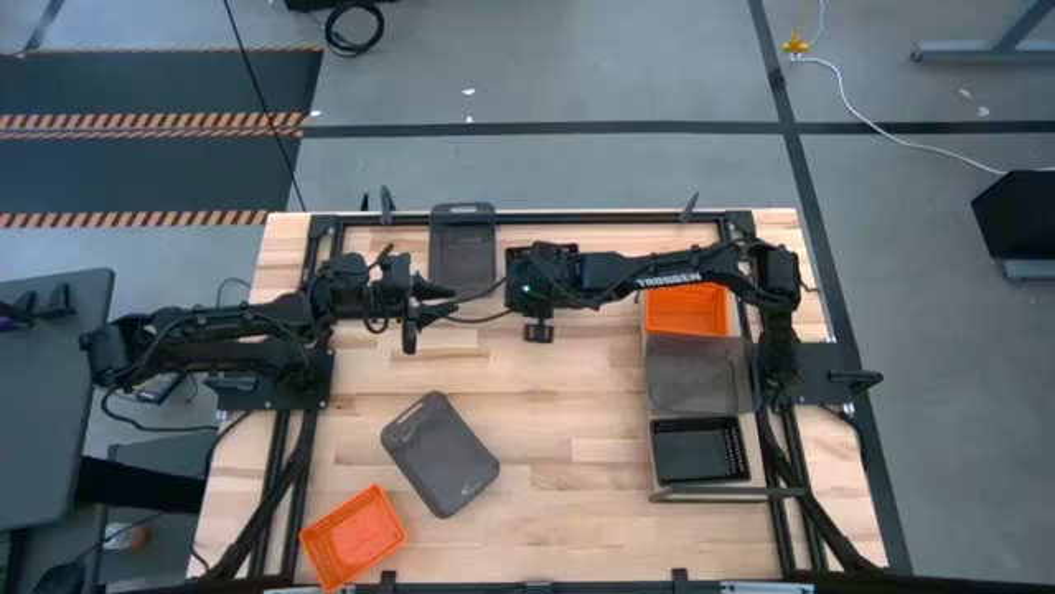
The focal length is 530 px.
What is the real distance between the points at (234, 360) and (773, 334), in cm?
86.2
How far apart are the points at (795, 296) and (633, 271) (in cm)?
21.5
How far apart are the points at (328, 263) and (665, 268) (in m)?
0.499
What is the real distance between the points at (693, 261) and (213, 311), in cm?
68.1
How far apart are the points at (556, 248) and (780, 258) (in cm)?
37.8
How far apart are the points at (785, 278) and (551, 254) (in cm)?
39.2
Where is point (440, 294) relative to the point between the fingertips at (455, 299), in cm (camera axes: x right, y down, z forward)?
-2.7, -0.9, 0.6
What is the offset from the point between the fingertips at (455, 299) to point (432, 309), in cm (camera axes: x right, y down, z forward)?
-3.4, 1.7, -3.9
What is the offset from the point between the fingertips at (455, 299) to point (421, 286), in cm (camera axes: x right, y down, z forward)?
-5.8, -2.3, -1.5
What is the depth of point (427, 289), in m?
0.925
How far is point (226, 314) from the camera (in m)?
0.760
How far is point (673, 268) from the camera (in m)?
0.730
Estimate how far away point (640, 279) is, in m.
0.752
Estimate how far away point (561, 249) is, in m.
0.955
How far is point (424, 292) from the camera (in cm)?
93.2
